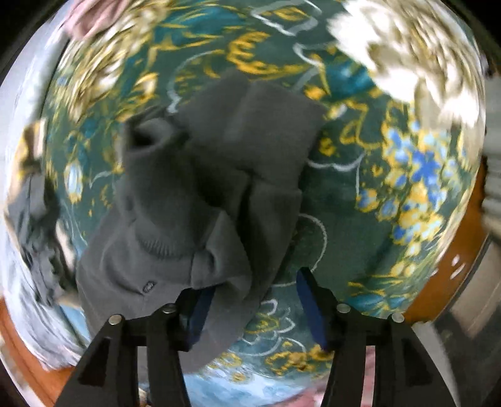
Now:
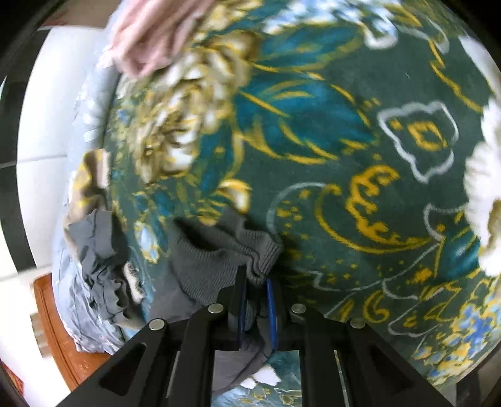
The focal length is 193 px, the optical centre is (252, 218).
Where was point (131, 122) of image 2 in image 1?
[69, 81]
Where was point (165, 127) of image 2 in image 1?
[98, 67]
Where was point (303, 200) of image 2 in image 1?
[195, 65]
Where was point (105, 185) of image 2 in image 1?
[41, 152]
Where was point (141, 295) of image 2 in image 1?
[73, 253]
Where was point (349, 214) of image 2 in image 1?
[230, 62]
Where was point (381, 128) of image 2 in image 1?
[254, 17]
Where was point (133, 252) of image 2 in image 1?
[64, 207]
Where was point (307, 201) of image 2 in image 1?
[197, 64]
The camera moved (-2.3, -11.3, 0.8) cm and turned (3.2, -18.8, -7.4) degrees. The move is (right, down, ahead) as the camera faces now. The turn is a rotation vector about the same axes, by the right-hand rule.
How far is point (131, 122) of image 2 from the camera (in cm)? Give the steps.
In image 1: (69, 81)
Lens distortion: too large to triangulate
Estimated depth ≈ 25.4 cm
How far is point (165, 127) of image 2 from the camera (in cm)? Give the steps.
In image 1: (98, 67)
Lens distortion: too large to triangulate
Estimated depth ≈ 19.8 cm
